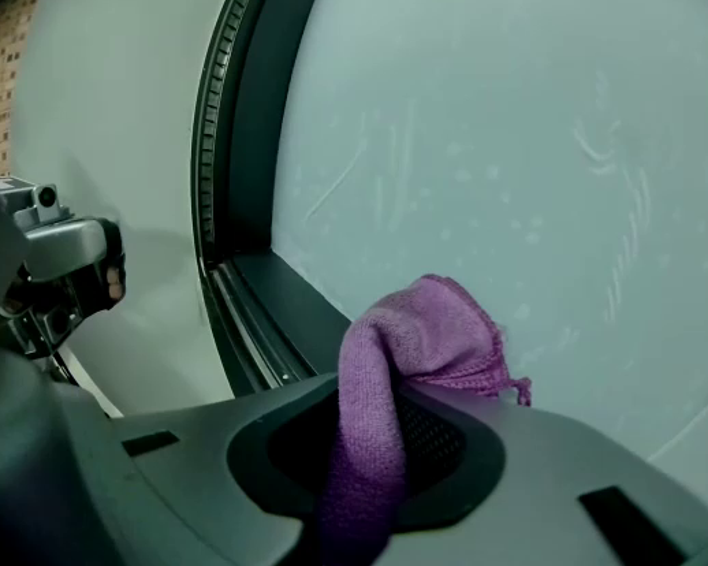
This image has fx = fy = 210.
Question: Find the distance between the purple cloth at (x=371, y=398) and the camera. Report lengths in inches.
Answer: 3.2 inches

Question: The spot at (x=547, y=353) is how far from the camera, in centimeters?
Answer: 7.1 centimeters

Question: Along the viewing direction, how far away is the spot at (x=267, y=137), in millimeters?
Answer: 196 millimeters

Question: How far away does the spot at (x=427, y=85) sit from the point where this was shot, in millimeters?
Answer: 81 millimeters

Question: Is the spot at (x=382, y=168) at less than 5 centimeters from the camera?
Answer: No

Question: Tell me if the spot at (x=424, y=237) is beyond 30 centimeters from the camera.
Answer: No

